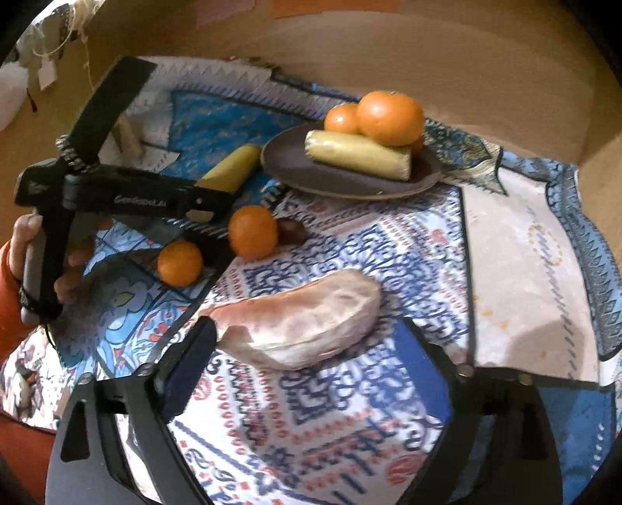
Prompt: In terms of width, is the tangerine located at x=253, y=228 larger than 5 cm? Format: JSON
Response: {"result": false}

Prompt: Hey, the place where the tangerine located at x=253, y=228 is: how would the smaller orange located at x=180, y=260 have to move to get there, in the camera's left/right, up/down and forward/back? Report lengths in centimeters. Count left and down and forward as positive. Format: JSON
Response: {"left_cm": -5.0, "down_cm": -2.0, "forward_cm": 0.7}

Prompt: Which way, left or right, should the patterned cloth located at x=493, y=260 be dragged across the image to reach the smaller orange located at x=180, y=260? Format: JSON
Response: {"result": "left"}

